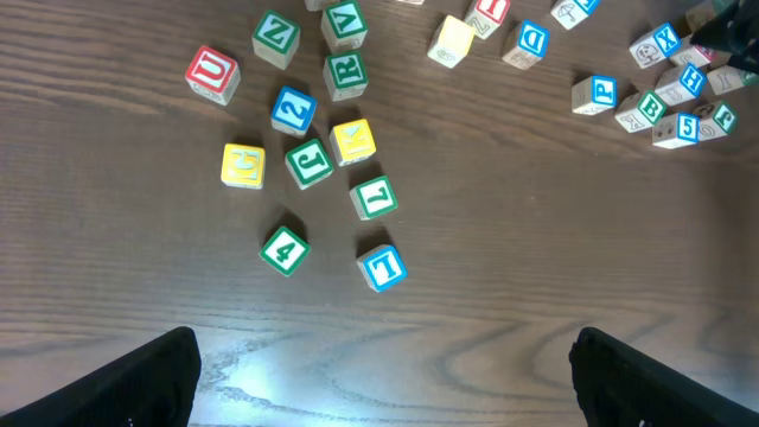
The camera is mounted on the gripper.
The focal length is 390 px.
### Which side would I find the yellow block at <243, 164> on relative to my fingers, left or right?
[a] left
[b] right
[a]

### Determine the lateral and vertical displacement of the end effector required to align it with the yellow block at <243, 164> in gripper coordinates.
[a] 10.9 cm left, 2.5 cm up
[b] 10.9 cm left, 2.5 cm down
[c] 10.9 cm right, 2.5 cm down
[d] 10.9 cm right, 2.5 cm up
[b]

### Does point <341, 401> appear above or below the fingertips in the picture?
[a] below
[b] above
[a]

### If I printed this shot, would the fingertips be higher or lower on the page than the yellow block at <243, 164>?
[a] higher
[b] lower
[b]

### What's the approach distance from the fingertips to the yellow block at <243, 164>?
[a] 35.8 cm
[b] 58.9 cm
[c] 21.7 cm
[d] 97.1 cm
[c]

